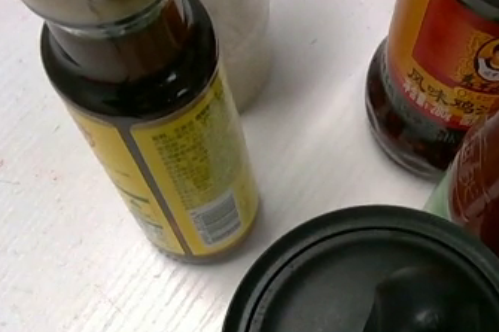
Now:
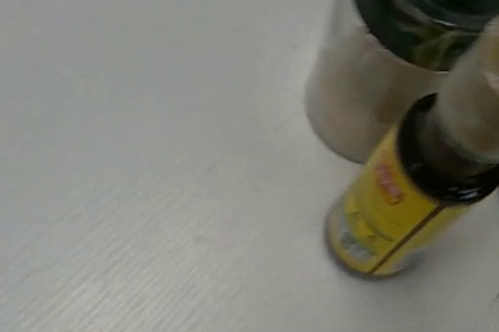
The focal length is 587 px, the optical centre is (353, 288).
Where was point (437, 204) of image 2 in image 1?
[118, 127]
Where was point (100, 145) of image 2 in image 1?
out of view
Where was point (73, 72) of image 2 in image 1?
out of view
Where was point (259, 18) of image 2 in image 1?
out of view
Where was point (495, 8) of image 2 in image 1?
out of view
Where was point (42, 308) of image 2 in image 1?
out of view
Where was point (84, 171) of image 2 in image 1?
out of view
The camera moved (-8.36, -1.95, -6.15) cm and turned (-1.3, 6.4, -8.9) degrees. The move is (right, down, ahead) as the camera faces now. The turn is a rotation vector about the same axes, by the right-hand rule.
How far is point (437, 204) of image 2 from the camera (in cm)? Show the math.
In image 1: (118, 127)
Lens distortion: small
With the camera's turn undone = (118, 127) rotated by (1.3, -6.4, 8.9) degrees = (67, 62)
Disparity in x = 67 - 437 = -370 px
Pixels from centre = 67 - 353 = -286 px
Depth = (focal length * move right - pixels from centre * move ahead) / disparity = (587 * (-8.36) - (-286) * (-6.15)) / (-370) = (-4907.32 - 1758.9) / (-370) = -6666.22 / (-370) = 18.0 cm
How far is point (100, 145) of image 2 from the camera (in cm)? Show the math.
In image 1: out of view, so can't triangulate
Depth by eye ≈ 25.5 cm
